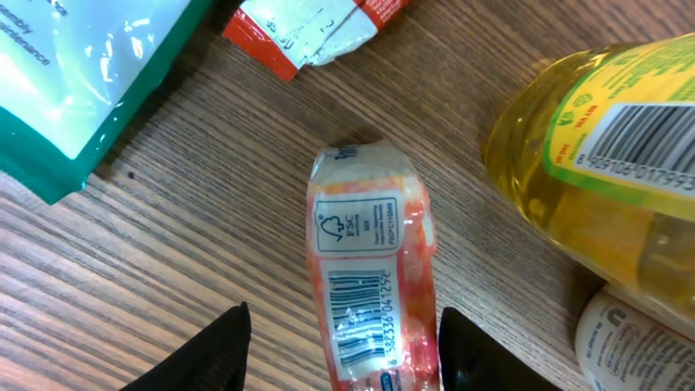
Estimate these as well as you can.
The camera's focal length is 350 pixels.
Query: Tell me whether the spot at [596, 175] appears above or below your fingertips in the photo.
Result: above
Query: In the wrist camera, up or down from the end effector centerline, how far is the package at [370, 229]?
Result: 3.4 cm up
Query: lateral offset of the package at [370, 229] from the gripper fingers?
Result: 0.6 cm right
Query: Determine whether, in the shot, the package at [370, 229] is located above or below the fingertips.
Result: above
